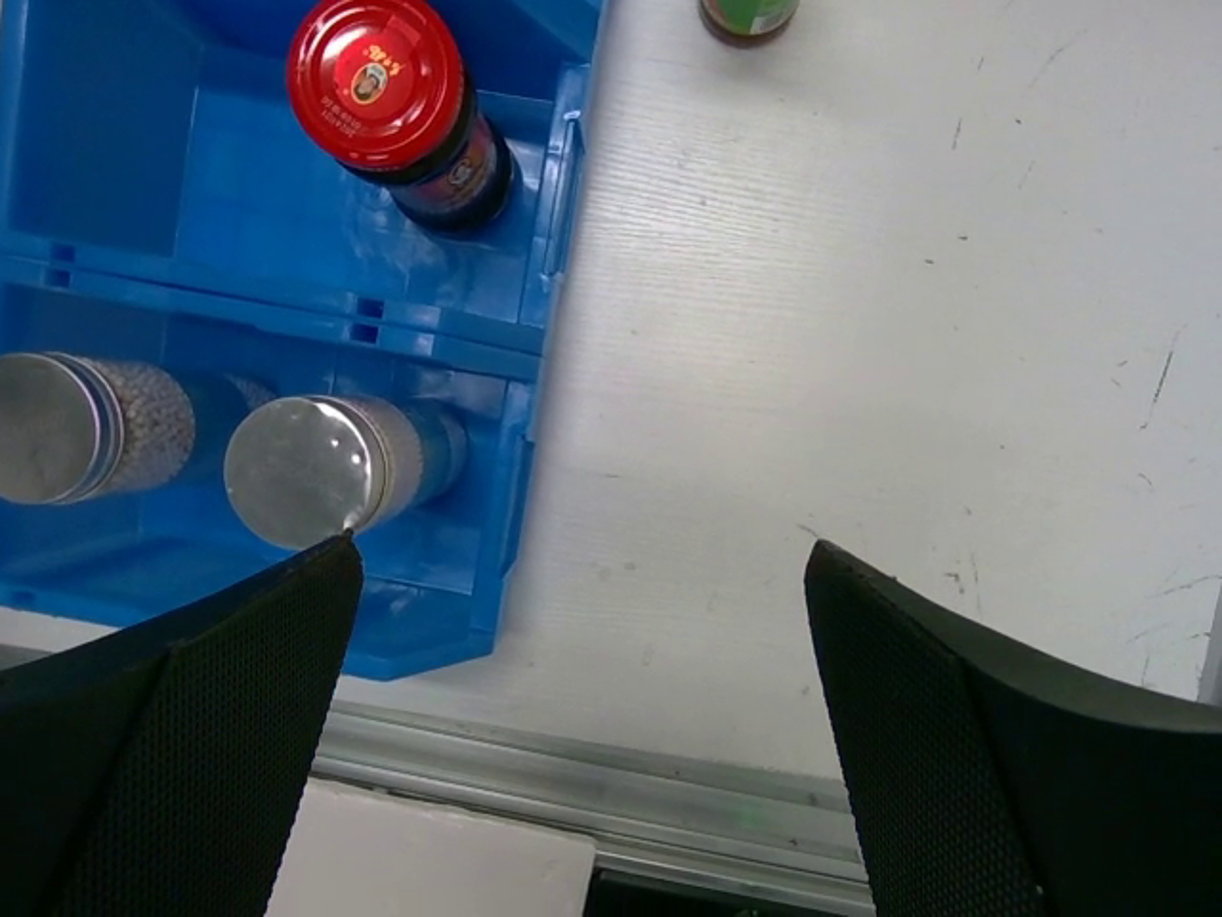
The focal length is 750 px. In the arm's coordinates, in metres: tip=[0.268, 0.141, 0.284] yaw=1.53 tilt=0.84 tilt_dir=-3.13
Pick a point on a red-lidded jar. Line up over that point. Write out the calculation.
Red-lidded jar: pixel (384, 86)
Where the gripper would land: (627, 473)
Gap right in the picture ≈ -0.087 m
Gap up in the picture ≈ 0.152 m
Picture right, in the arm's axes = (cos(yaw), sin(yaw)) = (cos(1.53), sin(1.53)) = (0.041, 0.999)
Picture up, in the arm's axes = (-sin(yaw), cos(yaw)) = (-0.999, 0.041)
Move = gap right × picture right + gap up × picture up = -0.087 × (0.041, 0.999) + 0.152 × (-0.999, 0.041) = (-0.155, -0.081) m
Goal = tip + move = (0.268, 0.141) + (-0.155, -0.081) = (0.113, 0.060) m
Length of the move = √((-0.155)² + (-0.081)²) = 0.175 m
Lined up before moving (within 0.02 m)? 0.175 ≥ 0.02, so no
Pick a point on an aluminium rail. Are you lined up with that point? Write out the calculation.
Aluminium rail: pixel (575, 784)
Where the gripper would land: (627, 473)
Gap right in the picture ≈ -0.029 m
Gap up in the picture ≈ -0.184 m
Picture right, in the arm's axes = (cos(yaw), sin(yaw)) = (cos(1.53), sin(1.53)) = (0.041, 0.999)
Picture up, in the arm's axes = (-sin(yaw), cos(yaw)) = (-0.999, 0.041)
Move = gap right × picture right + gap up × picture up = -0.029 × (0.041, 0.999) + (-0.184) × (-0.999, 0.041) = (0.183, -0.037) m
Goal = tip + move = (0.268, 0.141) + (0.183, -0.037) = (0.451, 0.104) m
Length of the move = √(0.183² + (-0.037)²) = 0.187 m
Lined up (within 0.02 m)? 0.187 ≥ 0.02, so no
